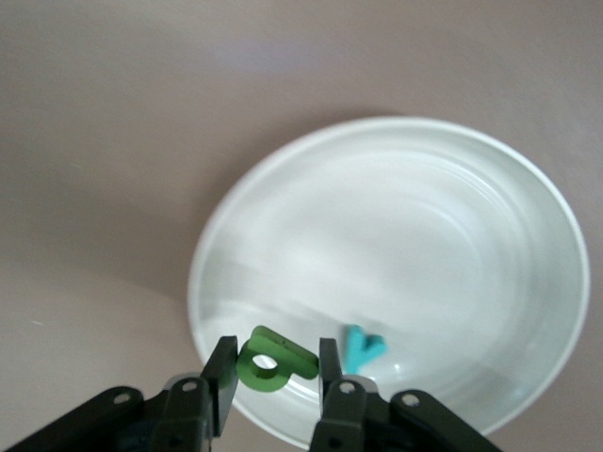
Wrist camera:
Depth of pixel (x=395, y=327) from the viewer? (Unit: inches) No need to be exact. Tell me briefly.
Pixel (x=395, y=327) appears at a camera distance of 8 inches.

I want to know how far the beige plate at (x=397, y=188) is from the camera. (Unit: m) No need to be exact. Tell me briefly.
From where the picture was taken, the beige plate at (x=397, y=188) is about 0.18 metres away.

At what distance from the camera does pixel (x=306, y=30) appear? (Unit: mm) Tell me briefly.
Seen from the camera, pixel (x=306, y=30) lies at a depth of 165 millimetres.

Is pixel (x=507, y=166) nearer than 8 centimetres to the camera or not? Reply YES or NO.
NO

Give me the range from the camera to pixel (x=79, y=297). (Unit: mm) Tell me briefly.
The distance from the camera to pixel (x=79, y=297) is 214 millimetres.

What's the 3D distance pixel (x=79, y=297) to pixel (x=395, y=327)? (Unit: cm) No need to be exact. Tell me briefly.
A string stretched from pixel (x=79, y=297) to pixel (x=395, y=327) would measure 19 centimetres.

